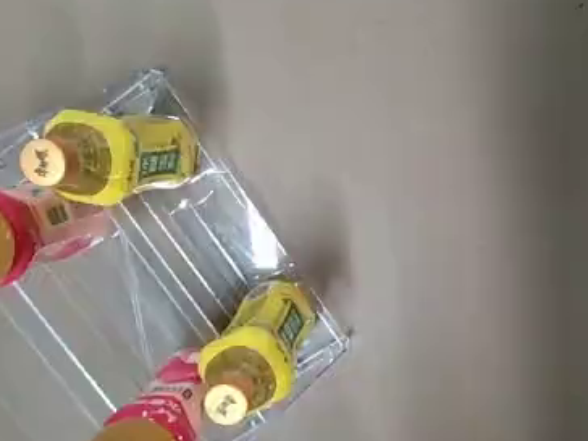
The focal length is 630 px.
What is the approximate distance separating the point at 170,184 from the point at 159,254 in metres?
0.09

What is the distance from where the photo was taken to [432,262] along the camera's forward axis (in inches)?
23.11

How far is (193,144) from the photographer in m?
0.59

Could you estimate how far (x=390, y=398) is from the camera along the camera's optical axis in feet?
2.01

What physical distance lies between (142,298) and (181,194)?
0.11 metres

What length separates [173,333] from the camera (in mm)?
638

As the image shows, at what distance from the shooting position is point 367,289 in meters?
0.60

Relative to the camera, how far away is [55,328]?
25.73 inches

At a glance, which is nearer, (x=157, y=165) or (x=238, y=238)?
(x=157, y=165)

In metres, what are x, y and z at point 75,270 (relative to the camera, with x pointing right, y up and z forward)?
(-0.214, -0.051, 0.641)

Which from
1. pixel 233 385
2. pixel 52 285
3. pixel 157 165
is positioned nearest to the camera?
pixel 233 385

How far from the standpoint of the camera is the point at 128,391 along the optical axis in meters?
0.65

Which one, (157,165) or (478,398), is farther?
(478,398)

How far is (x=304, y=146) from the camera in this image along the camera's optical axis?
592 mm

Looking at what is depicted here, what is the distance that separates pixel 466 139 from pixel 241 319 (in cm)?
25.7

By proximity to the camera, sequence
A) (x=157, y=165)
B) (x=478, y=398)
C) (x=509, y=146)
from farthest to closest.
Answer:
1. (x=478, y=398)
2. (x=509, y=146)
3. (x=157, y=165)

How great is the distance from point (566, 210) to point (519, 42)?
0.16 m

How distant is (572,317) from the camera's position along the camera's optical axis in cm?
57.3

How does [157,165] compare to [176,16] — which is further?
[176,16]

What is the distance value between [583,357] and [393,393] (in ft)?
0.63

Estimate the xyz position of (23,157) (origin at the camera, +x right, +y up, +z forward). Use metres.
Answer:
(-0.160, 0.037, 0.397)

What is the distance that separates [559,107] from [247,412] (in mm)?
380

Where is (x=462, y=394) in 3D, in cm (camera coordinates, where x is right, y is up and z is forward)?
(16.8, -17.4, 60.1)
